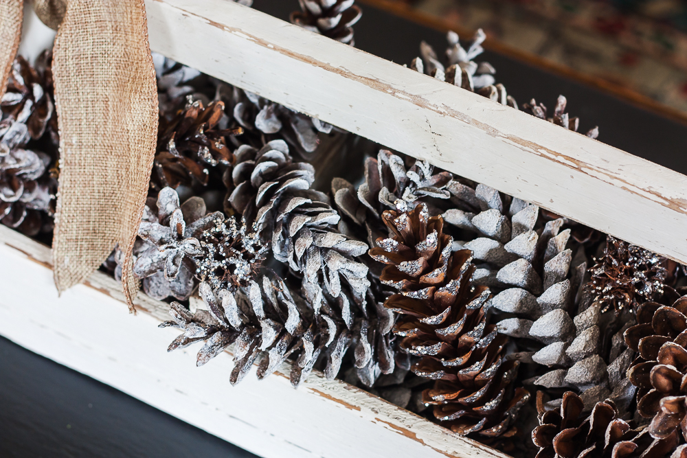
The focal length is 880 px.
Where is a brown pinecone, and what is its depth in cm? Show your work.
Pixel: (448, 325)
Opposite edges: (400, 206), (495, 434)
Span in the image = √((495 - 400)² + (434 - 206)²) = 247 px
Physical span ≈ 10.2 cm
Depth = focal length × physical span / span in the image = 880 × 10.2 / 247 = 36.3 cm
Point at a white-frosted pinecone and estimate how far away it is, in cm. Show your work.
Pixel: (276, 332)
Opposite edges: (171, 314), (391, 351)
Span in the image = √((391 - 171)² + (351 - 314)²) = 223 px
Physical span ≈ 9.5 cm
Depth = focal length × physical span / span in the image = 880 × 9.5 / 223 = 37.5 cm
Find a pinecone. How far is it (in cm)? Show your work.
Pixel: (313, 247)
Opposite edges: (245, 146), (391, 371)
Span in the image = √((391 - 245)² + (371 - 146)²) = 268 px
Physical span ≈ 11.6 cm
Depth = focal length × physical span / span in the image = 880 × 11.6 / 268 = 38.1 cm
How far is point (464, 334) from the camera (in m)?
0.359
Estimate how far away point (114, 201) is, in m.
0.407
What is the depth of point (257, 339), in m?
0.375
